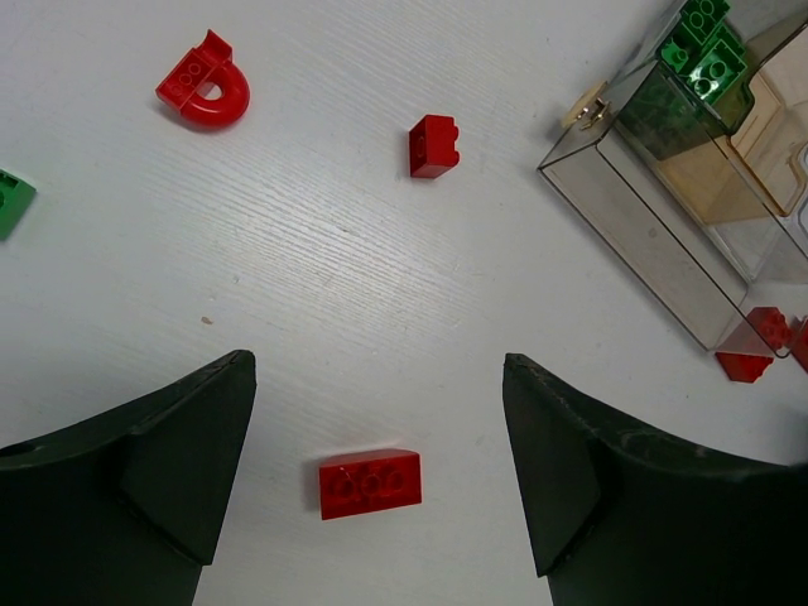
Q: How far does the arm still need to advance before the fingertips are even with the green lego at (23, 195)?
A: ~12.6cm
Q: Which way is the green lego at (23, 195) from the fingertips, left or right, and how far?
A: left 19.1cm
